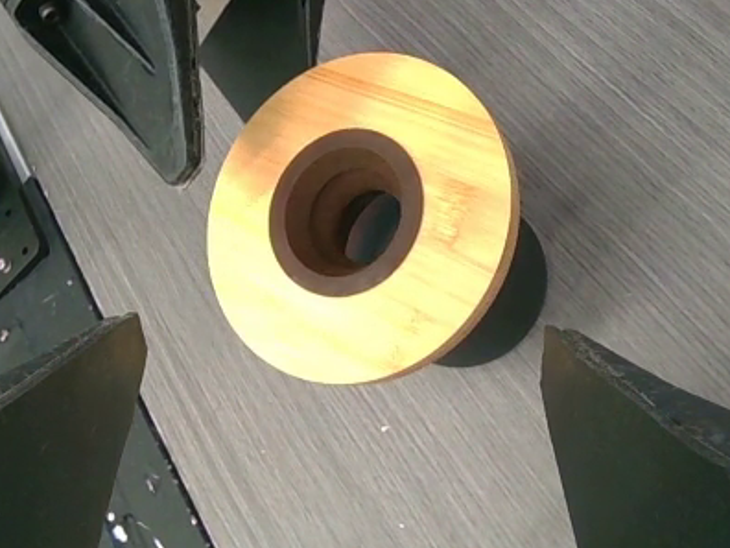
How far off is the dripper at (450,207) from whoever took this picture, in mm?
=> Around 237 millimetres
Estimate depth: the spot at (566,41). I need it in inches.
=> Around 15.0 inches
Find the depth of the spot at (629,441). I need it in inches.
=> Around 4.2 inches
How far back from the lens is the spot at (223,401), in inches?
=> Around 17.2 inches
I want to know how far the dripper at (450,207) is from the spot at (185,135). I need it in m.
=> Around 0.090 metres
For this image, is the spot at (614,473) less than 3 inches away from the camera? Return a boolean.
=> False
